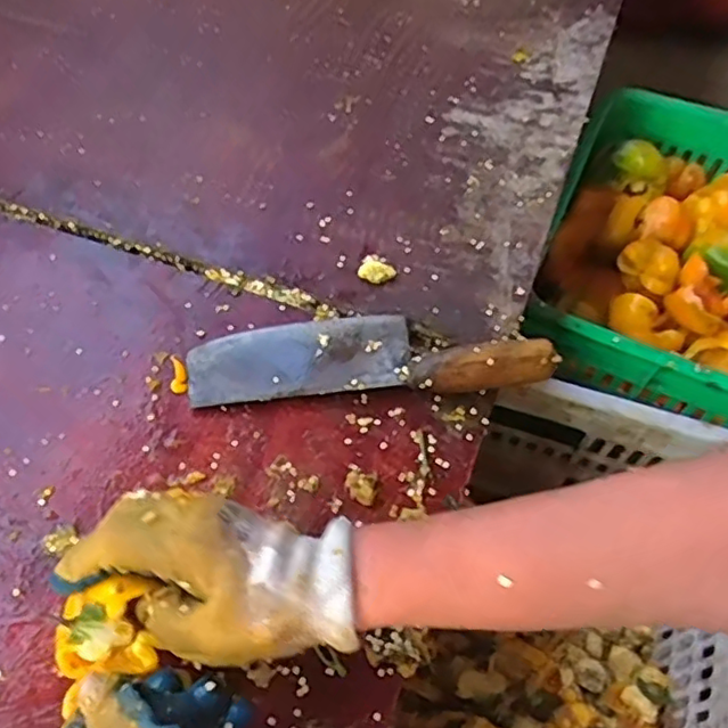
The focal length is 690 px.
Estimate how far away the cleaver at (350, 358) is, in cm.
49.1
